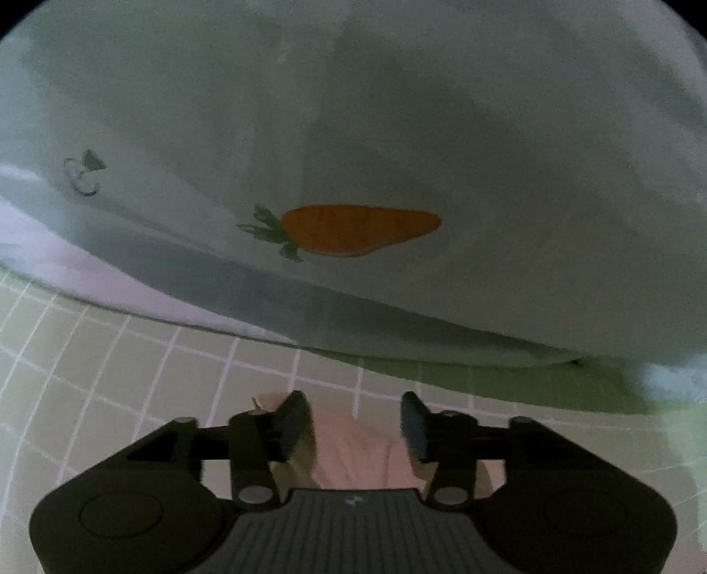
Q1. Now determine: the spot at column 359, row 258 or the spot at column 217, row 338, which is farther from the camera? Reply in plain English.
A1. The spot at column 217, row 338 is deeper.

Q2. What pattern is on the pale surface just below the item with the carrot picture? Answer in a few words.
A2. A grid of white lines

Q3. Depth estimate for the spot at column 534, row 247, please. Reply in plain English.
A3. Somewhere near 0.116 m.

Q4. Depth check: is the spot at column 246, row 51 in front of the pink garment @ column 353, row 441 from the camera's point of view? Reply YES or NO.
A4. YES

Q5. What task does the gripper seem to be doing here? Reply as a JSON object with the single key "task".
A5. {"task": "handling cloth, possibly folding or sorting it"}

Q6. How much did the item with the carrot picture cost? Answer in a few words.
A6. Can't tell from the photo

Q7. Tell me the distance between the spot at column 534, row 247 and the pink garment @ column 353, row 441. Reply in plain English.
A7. 0.127 m or so.

